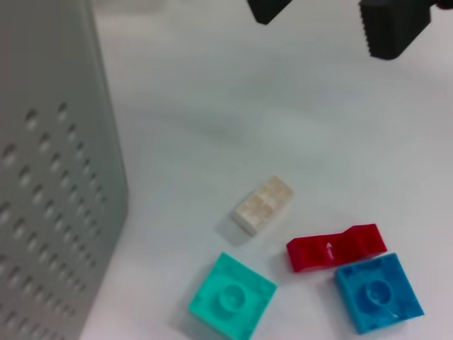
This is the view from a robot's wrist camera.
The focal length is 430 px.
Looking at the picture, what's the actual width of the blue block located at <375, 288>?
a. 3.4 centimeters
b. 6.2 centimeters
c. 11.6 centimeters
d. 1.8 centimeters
a

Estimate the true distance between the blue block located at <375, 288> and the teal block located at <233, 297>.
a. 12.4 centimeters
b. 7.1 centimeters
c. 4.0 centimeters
b

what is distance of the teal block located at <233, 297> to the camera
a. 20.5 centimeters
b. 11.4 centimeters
a

